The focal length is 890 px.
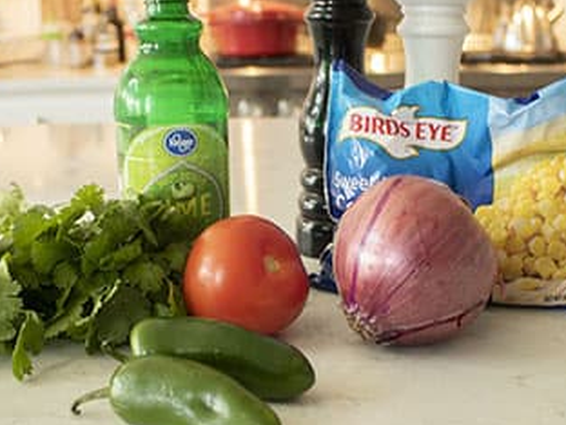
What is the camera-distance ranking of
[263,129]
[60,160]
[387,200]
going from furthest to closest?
[263,129], [60,160], [387,200]

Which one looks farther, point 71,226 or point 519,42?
point 519,42

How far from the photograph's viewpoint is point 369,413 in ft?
1.77

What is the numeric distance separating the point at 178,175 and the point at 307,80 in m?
1.90

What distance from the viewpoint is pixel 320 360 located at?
24.5 inches

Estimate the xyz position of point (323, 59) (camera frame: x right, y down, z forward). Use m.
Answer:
(0.04, -0.14, 0.81)

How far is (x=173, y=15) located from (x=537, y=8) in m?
2.47

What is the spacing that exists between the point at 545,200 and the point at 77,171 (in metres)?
0.79

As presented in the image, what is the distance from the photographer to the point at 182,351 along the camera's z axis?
55 centimetres

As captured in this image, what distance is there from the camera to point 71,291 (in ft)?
2.07

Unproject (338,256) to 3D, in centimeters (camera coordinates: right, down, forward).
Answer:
(4, 3, 64)

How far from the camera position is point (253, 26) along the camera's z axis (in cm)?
273

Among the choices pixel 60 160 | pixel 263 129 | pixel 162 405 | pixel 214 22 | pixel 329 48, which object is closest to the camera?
pixel 162 405

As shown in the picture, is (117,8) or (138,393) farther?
(117,8)

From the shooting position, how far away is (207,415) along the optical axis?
0.49 m

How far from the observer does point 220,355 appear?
539 mm

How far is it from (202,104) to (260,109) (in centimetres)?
189

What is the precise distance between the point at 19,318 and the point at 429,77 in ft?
1.44

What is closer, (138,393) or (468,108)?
(138,393)

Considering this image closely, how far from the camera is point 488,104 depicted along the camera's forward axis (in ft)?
2.35

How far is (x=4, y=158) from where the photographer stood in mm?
1403

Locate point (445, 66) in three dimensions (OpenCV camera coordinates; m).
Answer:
(0.15, -0.14, 0.83)

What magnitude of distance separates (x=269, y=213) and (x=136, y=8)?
2.37m
